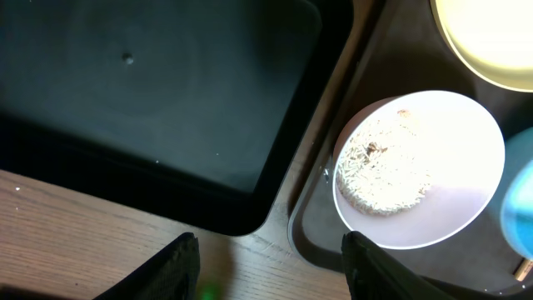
**Question:** Gripper needs to go left or right to reach the white bowl at (465,140)?
**Answer:** right

**Question:** Along the direction of approach, how far does the black tray at (161,90) lie ahead of the tips?
**Answer:** 13.5 centimetres

**Question:** Report the distance the white bowl at (465,140) lies ahead of the fingertips along the gripper's heading.
**Answer:** 11.8 centimetres

**Question:** Check whether the end effector's approach axis comes within 4 centimetres of the black tray at (161,90). Yes or no?
**Answer:** no

**Question:** Follow the gripper's pointing line: does it get within 5 centimetres of the brown tray at (410,63)? Yes or no?
**Answer:** no

**Question:** How far must the end effector move forward until its tips are level with the brown tray at (410,63)?
**Answer:** 14.5 centimetres

